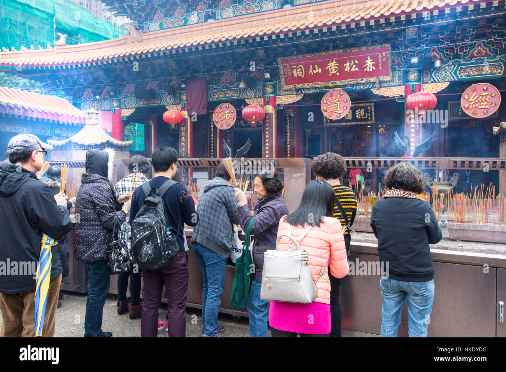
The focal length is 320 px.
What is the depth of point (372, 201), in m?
3.975
